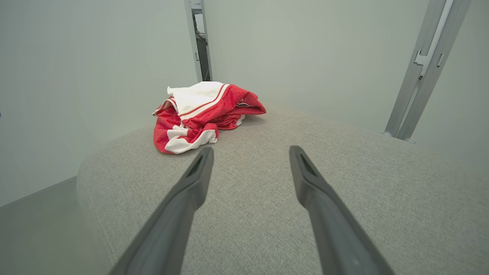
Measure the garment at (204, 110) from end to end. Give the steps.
Actual size ≈ 22.7 cm
Endpoints: (155, 125), (256, 95)
Apparent size = √((256 - 155)² + (125 - 95)²) = 105 px
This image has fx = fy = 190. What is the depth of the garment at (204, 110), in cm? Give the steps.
Distance from the camera = focal length · actual size / apparent size = 190 · 22.7 / 105 = 41.1 cm
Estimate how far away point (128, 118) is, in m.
0.825
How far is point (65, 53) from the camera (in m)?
0.611
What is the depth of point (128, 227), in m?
0.249
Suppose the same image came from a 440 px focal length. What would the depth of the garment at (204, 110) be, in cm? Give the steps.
Distance from the camera = focal length · actual size / apparent size = 440 · 22.7 / 105 = 95.1 cm
